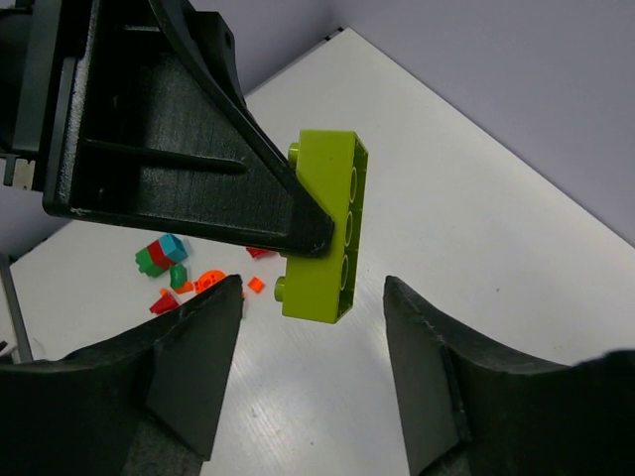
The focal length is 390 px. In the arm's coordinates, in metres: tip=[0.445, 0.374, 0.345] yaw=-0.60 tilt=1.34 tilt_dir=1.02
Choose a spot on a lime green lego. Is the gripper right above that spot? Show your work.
Lime green lego: at (320, 286)
Going straight down, the gripper lands at: (311, 284)
Error right in the image ≈ 0.009 m
Error up in the image ≈ -0.007 m
Image right, in the arm's axes = (cos(yaw), sin(yaw)) = (cos(-0.60), sin(-0.60)) = (0.825, -0.565)
Image up, in the arm's axes = (-sin(yaw), cos(yaw)) = (0.565, 0.825)
Move = error right × image right + error up × image up = 0.009 × (0.825, -0.565) + (-0.007) × (0.565, 0.825) = (0.003, -0.011) m
Target = tip + move = (0.445, 0.374) + (0.003, -0.011) = (0.448, 0.363) m
Length of the move = √(0.003² + (-0.011)²) = 0.011 m
Lined up (within 0.02 m)? 0.011 < 0.02, so yes
